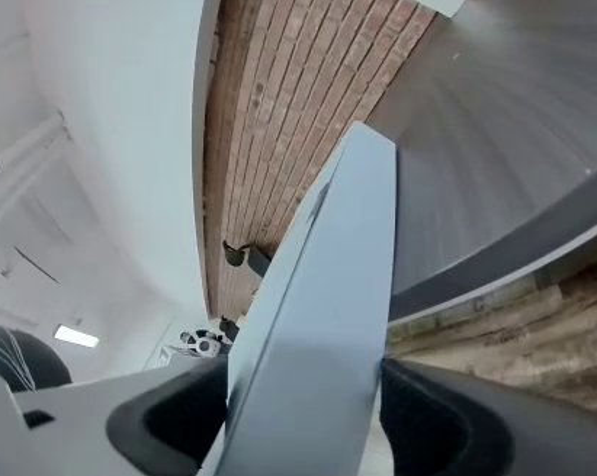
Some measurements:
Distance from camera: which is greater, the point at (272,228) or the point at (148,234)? the point at (148,234)
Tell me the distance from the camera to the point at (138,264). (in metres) 3.21 metres
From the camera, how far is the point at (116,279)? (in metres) 3.37 metres
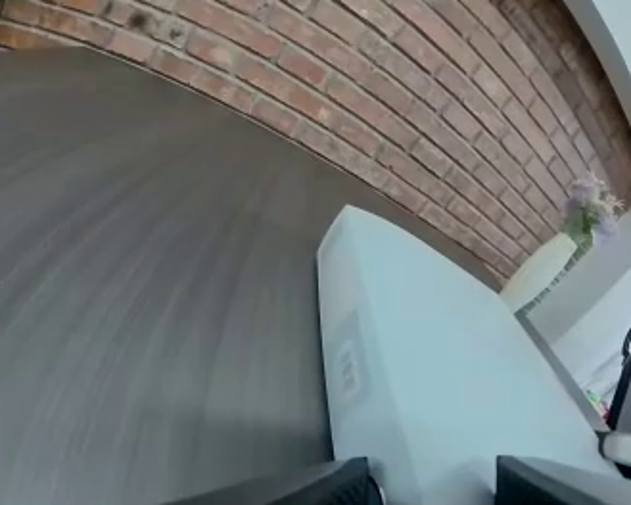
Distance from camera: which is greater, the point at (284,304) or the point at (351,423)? the point at (284,304)
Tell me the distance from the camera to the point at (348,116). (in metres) 0.68 metres
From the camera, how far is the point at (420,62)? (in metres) 0.61 metres
